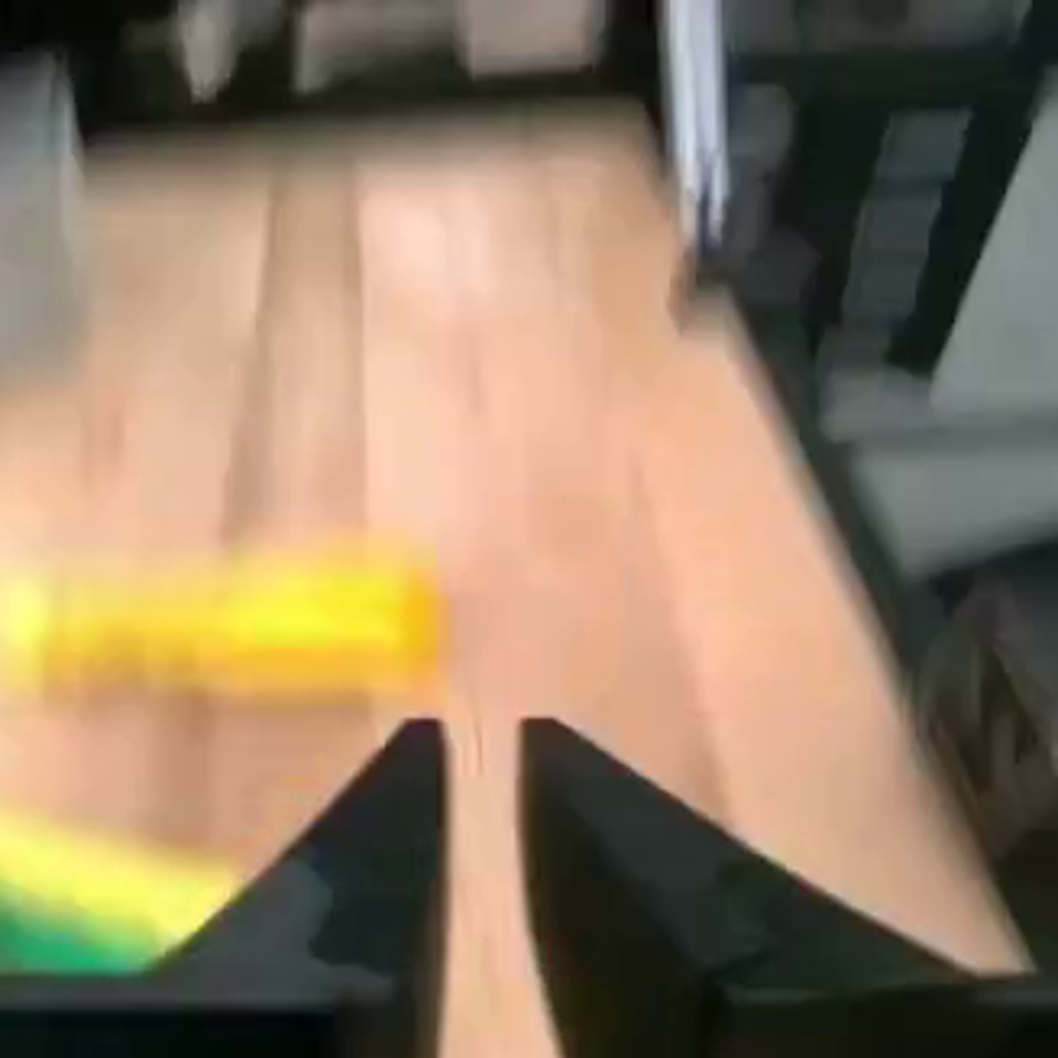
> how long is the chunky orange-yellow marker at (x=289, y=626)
14cm
